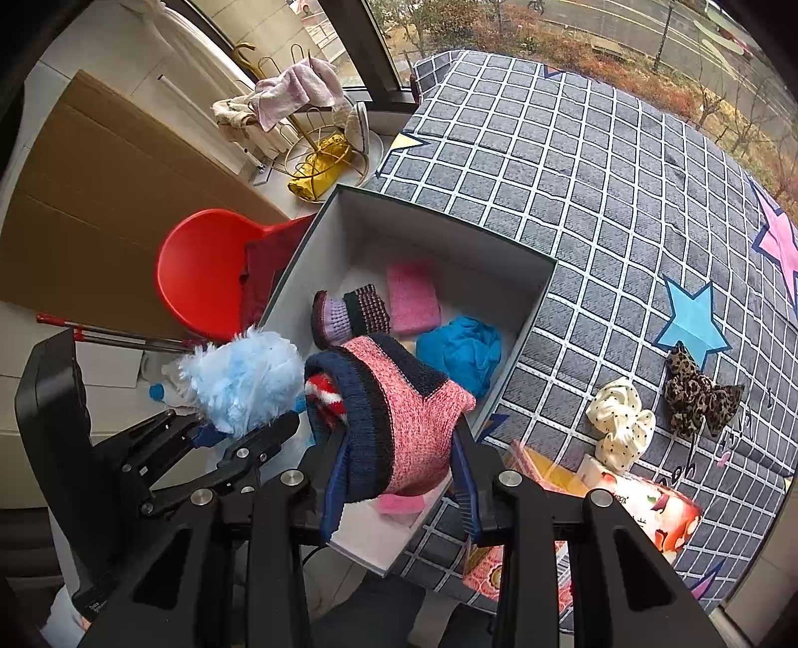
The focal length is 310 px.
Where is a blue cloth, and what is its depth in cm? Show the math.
Location: (464, 349)
Endpoints: (435, 329), (494, 369)
Size in the image = √((494 − 435)² + (369 − 329)²) = 71 px
Real size ≈ 6.2 cm
Depth = focal length × real size ÷ size in the image = 310 × 6.2 ÷ 71 = 27.1 cm
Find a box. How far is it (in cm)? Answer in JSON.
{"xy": [489, 277], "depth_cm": 30.3}
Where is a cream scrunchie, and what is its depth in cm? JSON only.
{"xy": [616, 414], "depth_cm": 21.7}
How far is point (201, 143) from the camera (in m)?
0.841
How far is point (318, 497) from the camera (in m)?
0.070
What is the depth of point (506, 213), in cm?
31.2
